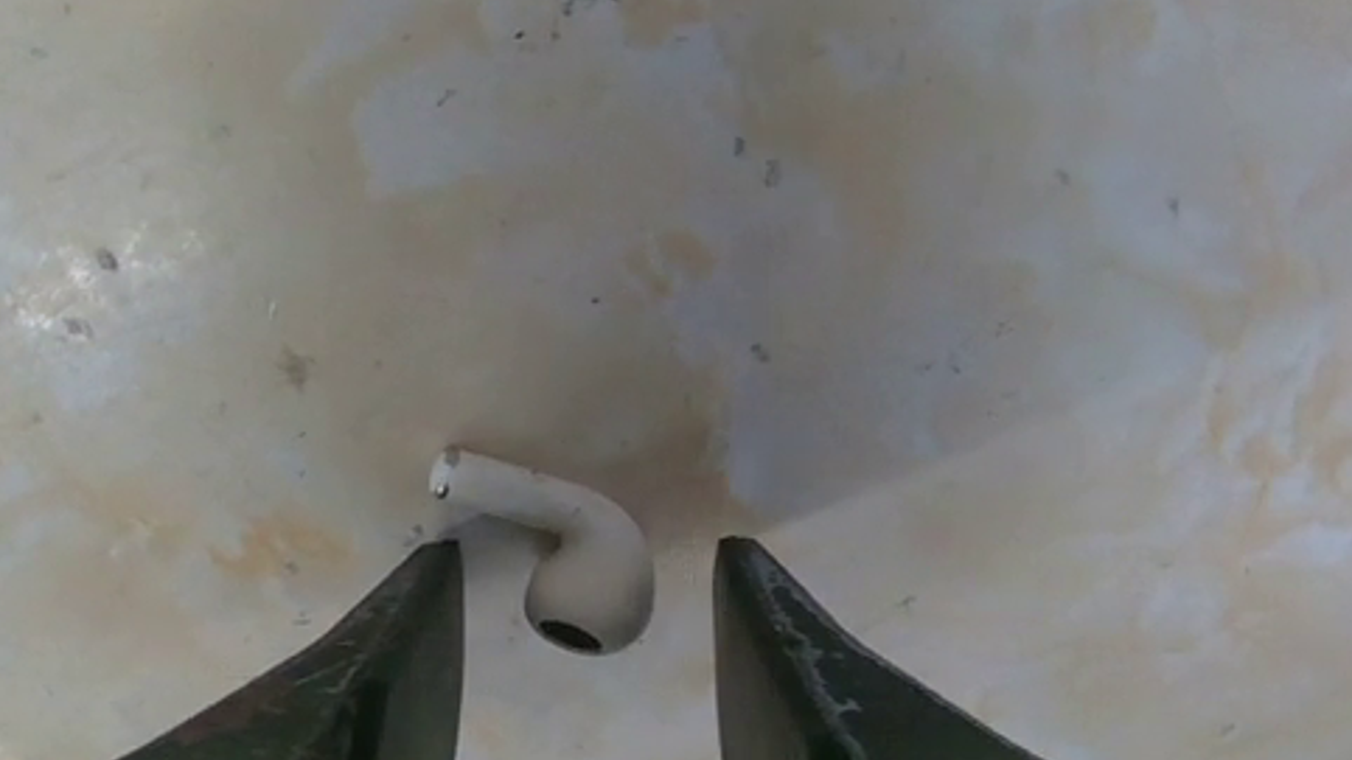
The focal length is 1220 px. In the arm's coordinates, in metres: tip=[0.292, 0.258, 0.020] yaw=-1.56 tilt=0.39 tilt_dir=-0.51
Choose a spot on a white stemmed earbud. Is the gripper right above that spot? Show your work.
White stemmed earbud: pixel (587, 590)
Where the gripper would land: (585, 562)
Error right in the picture: about -0.001 m
Error up in the picture: about 0.001 m
Picture right, in the arm's axes = (cos(yaw), sin(yaw)) = (cos(-1.56), sin(-1.56)) = (0.011, -1.000)
Picture up, in the arm's axes = (-sin(yaw), cos(yaw)) = (1.000, 0.011)
Move = error right * picture right + error up * picture up = -0.001 * (0.011, -1.000) + 0.001 * (1.000, 0.011) = (0.001, 0.001) m
New position = tip + move = (0.292, 0.258) + (0.001, 0.001) = (0.293, 0.259) m
Distance to move = sqrt(0.001^2 + 0.001^2) = 0.001 m
Lined up (within 0.02 m)? 0.001 < 0.02, so yes
